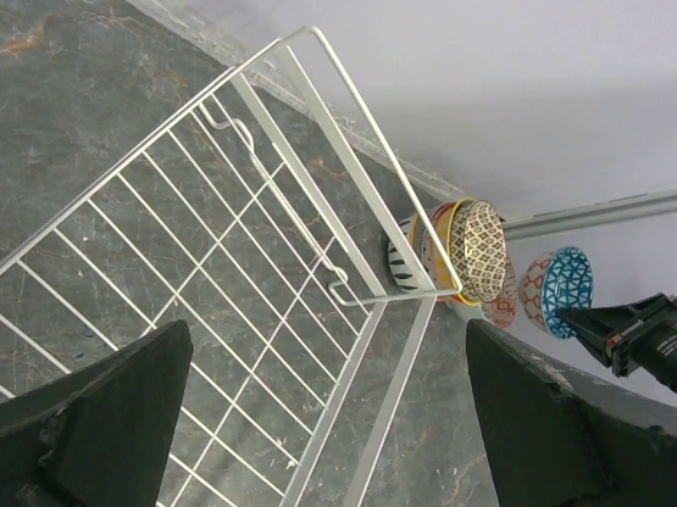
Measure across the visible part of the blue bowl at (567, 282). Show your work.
True size ≈ 11.4 cm
Edges: (558, 338), (576, 248)
Size in the image = sqrt((576 - 558)^2 + (338 - 248)^2) = 92 px
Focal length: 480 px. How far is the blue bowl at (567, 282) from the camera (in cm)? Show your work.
Distance from the camera = focal length * true size / size in the image = 480 * 11.4 / 92 = 59.5 cm
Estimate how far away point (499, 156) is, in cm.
61.9
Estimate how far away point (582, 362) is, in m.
0.769
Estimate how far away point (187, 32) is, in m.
0.395
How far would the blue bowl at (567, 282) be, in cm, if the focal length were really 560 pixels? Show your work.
Distance from the camera = focal length * true size / size in the image = 560 * 11.4 / 92 = 69.4 cm
